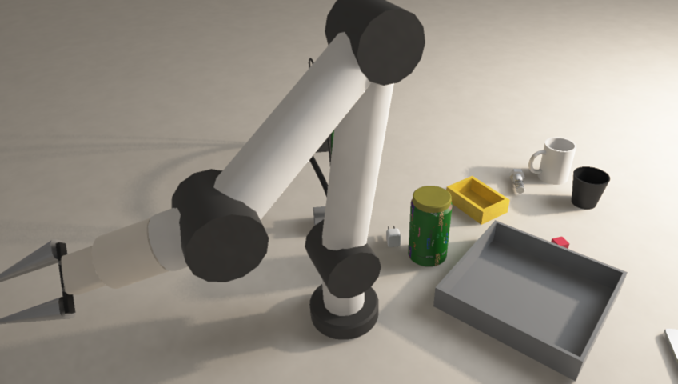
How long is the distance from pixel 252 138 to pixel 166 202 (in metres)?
0.710

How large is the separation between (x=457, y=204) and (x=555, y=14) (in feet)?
5.369

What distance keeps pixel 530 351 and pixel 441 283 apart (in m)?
0.181

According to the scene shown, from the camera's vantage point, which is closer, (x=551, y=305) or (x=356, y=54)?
(x=356, y=54)

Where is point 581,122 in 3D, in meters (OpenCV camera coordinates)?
(0.712, -0.203, 1.483)

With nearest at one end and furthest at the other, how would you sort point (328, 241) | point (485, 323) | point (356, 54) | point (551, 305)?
1. point (356, 54)
2. point (328, 241)
3. point (485, 323)
4. point (551, 305)

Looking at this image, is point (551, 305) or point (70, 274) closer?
point (70, 274)

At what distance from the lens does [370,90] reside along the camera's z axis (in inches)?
25.83

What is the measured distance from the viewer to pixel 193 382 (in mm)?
819

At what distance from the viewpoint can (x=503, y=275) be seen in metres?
0.984

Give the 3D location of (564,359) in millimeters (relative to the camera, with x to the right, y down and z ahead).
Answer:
(351, 261, 787)

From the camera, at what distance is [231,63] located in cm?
199.3

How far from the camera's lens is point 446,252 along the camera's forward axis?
1014 millimetres

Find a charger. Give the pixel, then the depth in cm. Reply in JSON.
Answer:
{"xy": [392, 237], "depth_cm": 105.1}

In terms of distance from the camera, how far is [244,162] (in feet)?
1.923

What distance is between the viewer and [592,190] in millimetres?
1106

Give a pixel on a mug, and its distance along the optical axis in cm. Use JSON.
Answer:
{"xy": [554, 161], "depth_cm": 119.9}

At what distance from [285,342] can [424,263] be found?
316mm

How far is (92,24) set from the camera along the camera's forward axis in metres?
2.514

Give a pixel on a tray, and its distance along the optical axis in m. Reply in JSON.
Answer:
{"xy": [532, 296], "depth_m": 0.937}

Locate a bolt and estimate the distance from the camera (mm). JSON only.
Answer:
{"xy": [517, 179], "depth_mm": 1213}
